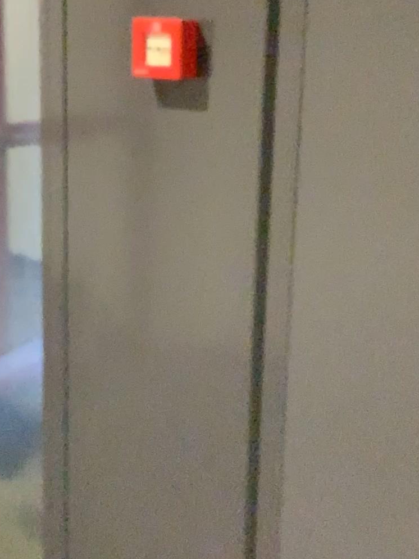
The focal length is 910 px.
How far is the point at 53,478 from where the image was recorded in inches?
67.7

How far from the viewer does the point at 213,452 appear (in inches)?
58.4

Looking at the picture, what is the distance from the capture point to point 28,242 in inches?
138

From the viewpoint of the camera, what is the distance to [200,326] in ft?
4.72

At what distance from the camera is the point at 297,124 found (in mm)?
1291

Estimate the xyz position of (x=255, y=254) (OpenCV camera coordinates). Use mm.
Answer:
(68, -37, 1353)

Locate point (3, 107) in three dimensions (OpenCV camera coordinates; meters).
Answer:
(-0.77, -0.64, 3.33)

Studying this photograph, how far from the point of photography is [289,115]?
129 centimetres

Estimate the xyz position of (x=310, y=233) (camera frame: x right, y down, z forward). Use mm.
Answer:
(146, -67, 1324)

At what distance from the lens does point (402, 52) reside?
1184 millimetres

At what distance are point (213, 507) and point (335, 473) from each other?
230 mm

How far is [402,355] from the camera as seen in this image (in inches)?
50.9

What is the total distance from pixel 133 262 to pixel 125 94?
273 mm

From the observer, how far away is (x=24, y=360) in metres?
3.49
